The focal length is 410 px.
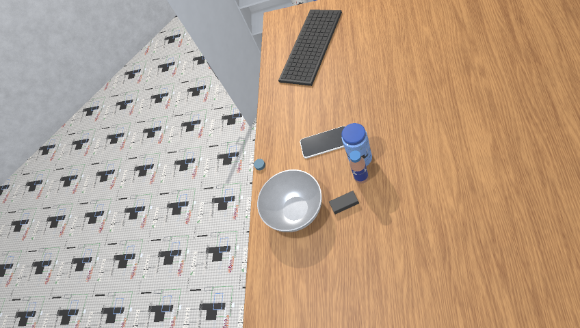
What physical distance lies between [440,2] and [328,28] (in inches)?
15.90

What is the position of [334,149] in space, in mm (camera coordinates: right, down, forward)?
(140, -46, 1265)

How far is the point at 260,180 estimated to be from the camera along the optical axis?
129.4cm

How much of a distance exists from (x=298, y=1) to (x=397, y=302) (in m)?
1.799

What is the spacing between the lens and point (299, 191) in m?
1.225

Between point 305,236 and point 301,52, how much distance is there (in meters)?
0.699

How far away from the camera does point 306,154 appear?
1282 mm

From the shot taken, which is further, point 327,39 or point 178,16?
point 178,16

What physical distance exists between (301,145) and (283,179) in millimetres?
146

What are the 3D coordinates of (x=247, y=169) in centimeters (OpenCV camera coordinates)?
(-24.8, 3.0, 239.8)

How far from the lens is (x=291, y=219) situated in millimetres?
1192

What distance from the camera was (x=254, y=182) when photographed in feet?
4.253

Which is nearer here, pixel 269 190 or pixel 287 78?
pixel 269 190

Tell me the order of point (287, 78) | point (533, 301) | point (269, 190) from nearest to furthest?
1. point (533, 301)
2. point (269, 190)
3. point (287, 78)

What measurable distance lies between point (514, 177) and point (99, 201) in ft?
7.821

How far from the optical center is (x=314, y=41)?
1.501m

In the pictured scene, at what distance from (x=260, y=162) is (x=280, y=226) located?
24.2 cm

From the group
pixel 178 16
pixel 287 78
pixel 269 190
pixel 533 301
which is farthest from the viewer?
pixel 178 16

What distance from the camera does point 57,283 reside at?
2.387 metres

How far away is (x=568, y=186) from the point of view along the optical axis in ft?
3.361

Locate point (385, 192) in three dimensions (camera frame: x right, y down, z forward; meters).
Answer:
(0.272, 0.081, 1.155)

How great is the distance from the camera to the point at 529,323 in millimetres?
909

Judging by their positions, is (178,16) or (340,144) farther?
(178,16)
